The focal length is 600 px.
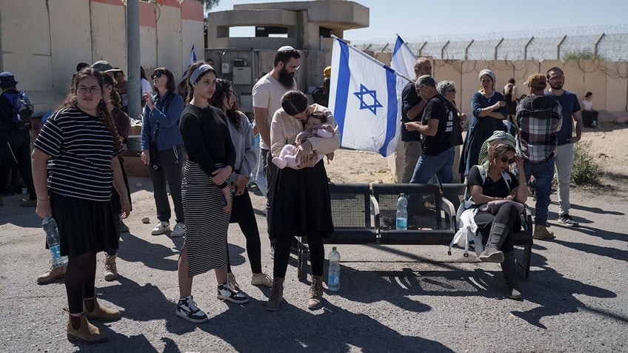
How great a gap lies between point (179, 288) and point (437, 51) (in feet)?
72.9

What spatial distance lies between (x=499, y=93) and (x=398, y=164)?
2625 millimetres

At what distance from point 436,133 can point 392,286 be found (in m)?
1.88

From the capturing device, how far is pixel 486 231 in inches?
204

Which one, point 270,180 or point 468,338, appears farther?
point 270,180

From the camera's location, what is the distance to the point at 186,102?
15.6 ft

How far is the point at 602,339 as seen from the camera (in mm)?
4246

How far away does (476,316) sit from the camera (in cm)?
465

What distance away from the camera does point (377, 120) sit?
6941 millimetres

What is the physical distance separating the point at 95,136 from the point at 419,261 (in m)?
3.40

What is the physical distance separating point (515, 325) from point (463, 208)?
1.37 m

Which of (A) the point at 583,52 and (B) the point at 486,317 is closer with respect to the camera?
(B) the point at 486,317

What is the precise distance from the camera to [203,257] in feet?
14.8

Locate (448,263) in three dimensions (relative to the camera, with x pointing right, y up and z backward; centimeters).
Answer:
(133, -86, -593)

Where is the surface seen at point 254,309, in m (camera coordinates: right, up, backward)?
(-0.47, -1.05, -4.73)

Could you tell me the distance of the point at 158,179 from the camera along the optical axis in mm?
6816

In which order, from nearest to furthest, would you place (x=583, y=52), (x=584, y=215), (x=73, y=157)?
(x=73, y=157), (x=584, y=215), (x=583, y=52)

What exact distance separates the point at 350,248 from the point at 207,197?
245 centimetres

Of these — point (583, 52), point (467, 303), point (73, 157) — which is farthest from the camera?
point (583, 52)

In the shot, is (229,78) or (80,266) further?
(229,78)

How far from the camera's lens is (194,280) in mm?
5355

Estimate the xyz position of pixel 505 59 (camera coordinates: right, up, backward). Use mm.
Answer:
(7403, 4525, -23203)

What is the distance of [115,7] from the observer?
14.2 metres
